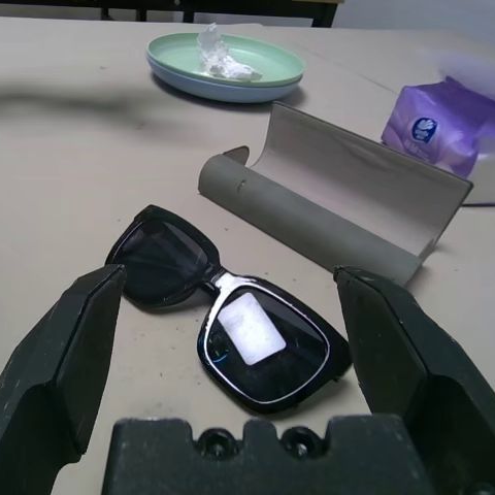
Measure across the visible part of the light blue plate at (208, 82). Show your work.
Actual size ≈ 14.8 cm
Edges: (154, 73), (286, 95)
Size in pixels = √((286 − 154)² + (95 − 73)²) = 134 px
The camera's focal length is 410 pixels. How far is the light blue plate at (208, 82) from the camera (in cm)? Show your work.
Depth = focal length × actual size / size in pixels = 410 × 14.8 / 134 = 45.3 cm
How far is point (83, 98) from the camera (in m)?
0.394
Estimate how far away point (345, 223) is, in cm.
24.0
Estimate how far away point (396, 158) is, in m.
0.272
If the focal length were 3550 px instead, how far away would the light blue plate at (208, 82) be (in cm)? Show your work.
Depth = focal length × actual size / size in pixels = 3550 × 14.8 / 134 = 392.1 cm
